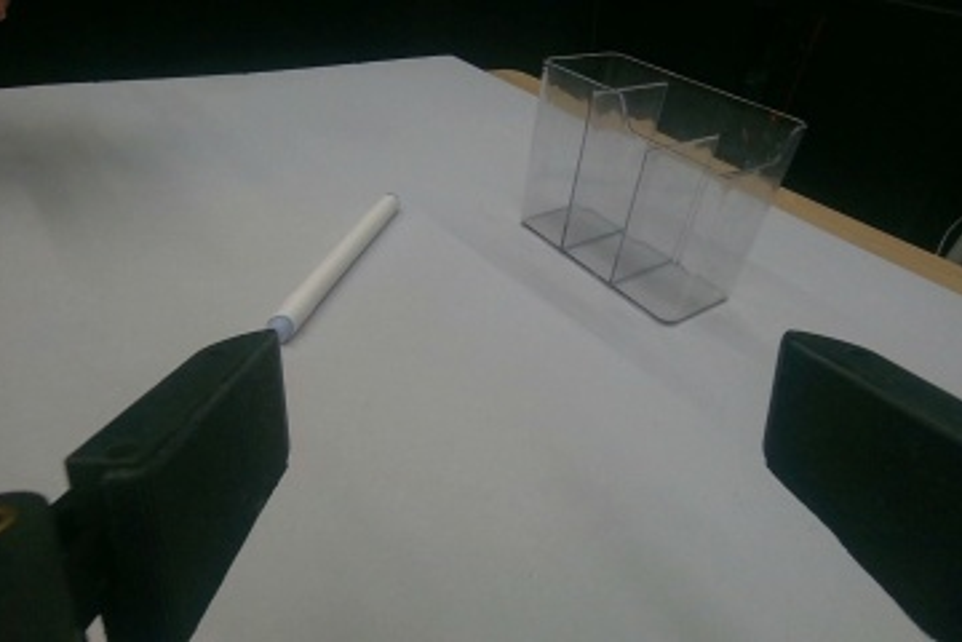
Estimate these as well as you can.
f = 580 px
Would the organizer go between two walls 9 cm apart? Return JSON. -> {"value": false}
